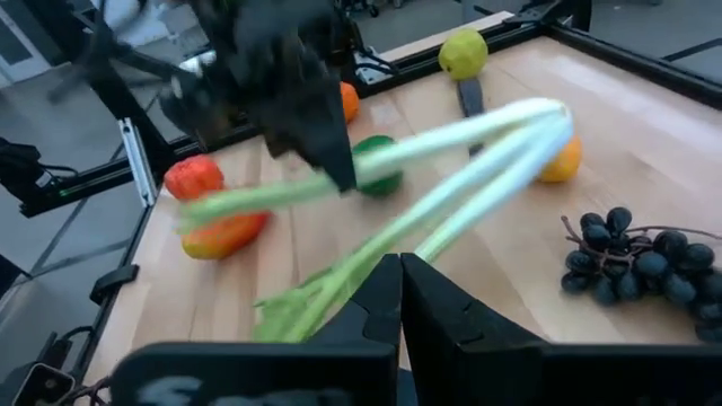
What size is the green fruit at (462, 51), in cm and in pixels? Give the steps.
True size: about 6.7 cm
Endpoints: (448, 38), (480, 69)
Size in the image = sqrt((480 - 448)^2 + (69 - 38)^2) = 45 px
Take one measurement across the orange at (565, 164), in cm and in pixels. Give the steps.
True size: about 4.4 cm
Endpoints: (550, 182), (581, 147)
Size in the image = sqrt((581 - 550)^2 + (182 - 147)^2) = 47 px
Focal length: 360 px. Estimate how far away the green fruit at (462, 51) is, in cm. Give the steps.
Depth = focal length * true size / size in the image = 360 * 6.7 / 45 = 53.6 cm
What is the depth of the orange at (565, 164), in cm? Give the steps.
Depth = focal length * true size / size in the image = 360 * 4.4 / 47 = 33.7 cm
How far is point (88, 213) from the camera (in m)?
2.329
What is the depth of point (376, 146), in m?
0.408
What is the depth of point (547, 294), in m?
0.290
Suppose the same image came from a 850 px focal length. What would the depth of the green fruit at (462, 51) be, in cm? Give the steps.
Depth = focal length * true size / size in the image = 850 * 6.7 / 45 = 126.6 cm
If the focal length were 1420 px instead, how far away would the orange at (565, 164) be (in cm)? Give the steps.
Depth = focal length * true size / size in the image = 1420 * 4.4 / 47 = 132.9 cm
